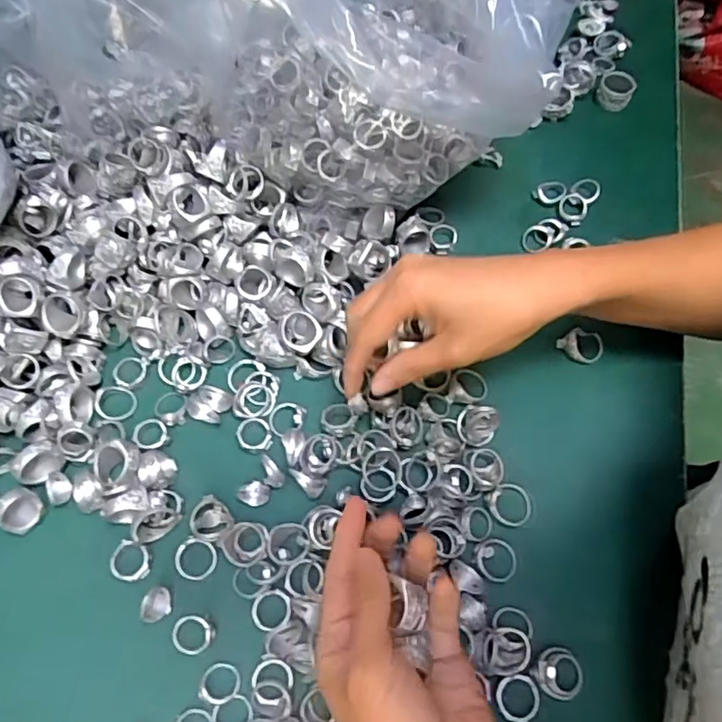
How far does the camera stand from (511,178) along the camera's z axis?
0.468 m

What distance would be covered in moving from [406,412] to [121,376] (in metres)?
0.191

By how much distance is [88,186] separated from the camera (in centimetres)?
42.6

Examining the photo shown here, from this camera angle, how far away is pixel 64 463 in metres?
0.367

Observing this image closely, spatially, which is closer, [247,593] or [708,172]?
[247,593]

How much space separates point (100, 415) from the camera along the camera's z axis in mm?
380

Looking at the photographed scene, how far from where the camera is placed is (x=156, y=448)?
37.5cm

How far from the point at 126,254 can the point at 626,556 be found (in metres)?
0.367

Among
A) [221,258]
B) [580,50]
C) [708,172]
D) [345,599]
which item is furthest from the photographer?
[708,172]

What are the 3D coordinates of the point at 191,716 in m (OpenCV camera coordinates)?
(-0.089, 0.188, 0.314)

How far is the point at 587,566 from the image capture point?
0.349 meters

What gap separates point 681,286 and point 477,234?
162mm

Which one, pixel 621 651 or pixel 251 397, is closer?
pixel 621 651

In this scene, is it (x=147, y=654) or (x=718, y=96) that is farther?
(x=718, y=96)

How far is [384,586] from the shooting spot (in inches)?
10.52

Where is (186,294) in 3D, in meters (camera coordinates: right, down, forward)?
(-0.121, -0.046, 0.413)

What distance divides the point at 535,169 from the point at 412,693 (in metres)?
0.383

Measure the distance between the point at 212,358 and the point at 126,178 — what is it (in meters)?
0.136

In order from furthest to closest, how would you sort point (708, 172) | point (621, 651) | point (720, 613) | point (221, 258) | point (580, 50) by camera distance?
point (708, 172)
point (580, 50)
point (221, 258)
point (621, 651)
point (720, 613)

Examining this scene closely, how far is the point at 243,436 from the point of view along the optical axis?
38.0 centimetres

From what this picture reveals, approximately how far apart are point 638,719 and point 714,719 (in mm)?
154

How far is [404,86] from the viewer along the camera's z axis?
1.278ft

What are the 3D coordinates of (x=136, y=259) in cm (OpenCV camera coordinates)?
(-15.1, -6.9, 40.1)
